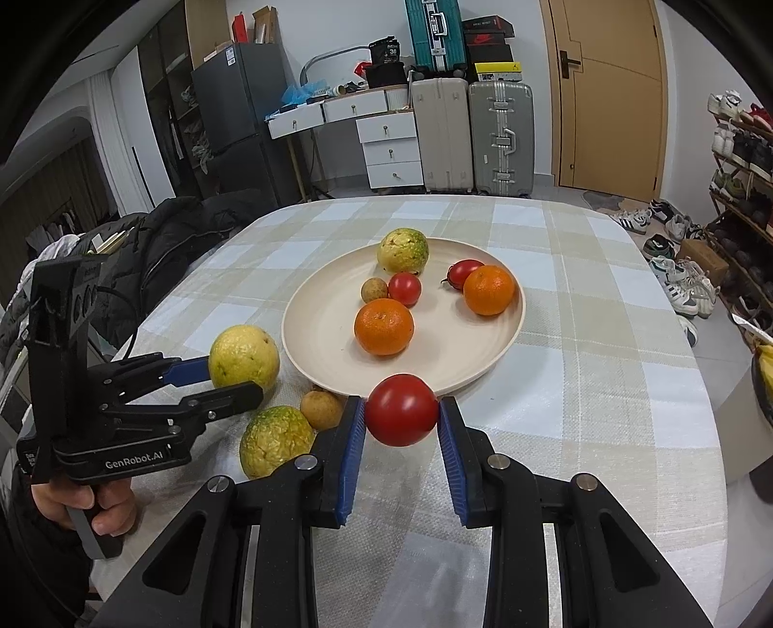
Taking image rows numbered from the bottom, is the row of the red tomato at (x=401, y=408) minus the row of the small brown fruit at (x=374, y=289) negative or positive?
negative
Applying a synthetic depth-of-field filter focused right near the lens, which would lose less detail, the small brown fruit at (x=374, y=289) or the red tomato at (x=401, y=408)?
the red tomato
